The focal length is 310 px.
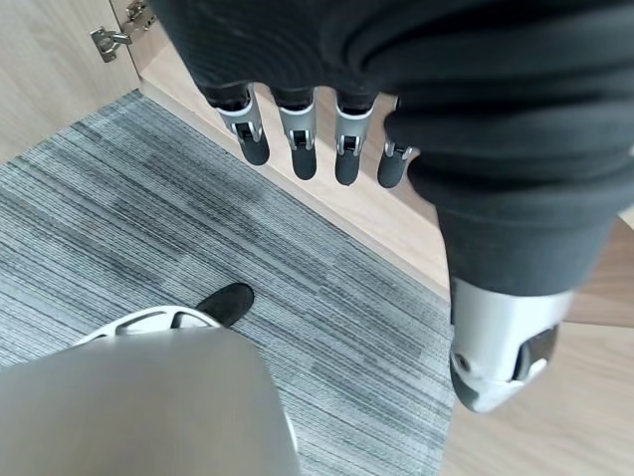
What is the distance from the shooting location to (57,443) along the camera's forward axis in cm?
12.1

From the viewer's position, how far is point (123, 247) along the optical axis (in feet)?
1.81

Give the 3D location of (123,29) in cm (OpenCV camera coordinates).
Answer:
(-26.3, -28.4, 44.9)

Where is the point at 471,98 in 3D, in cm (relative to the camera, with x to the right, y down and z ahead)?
(2.5, -2.3, 5.2)

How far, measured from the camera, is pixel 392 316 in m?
0.68

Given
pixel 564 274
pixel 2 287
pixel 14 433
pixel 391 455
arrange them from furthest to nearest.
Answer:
pixel 391 455, pixel 2 287, pixel 14 433, pixel 564 274

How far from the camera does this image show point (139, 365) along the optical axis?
0.17m

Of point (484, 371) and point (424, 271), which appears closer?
point (484, 371)

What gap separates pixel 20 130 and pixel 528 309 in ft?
2.10

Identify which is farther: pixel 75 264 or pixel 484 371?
pixel 75 264

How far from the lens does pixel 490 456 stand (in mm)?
530

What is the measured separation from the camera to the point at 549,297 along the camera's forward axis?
0.205 feet

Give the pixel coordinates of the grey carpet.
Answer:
(197, 257)

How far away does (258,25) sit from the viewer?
64mm

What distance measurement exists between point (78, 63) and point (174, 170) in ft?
0.65

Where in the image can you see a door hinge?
[108,41]

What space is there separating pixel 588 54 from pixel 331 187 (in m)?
0.57

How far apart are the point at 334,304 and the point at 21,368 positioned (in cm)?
52.1

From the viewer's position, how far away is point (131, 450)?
0.12 metres
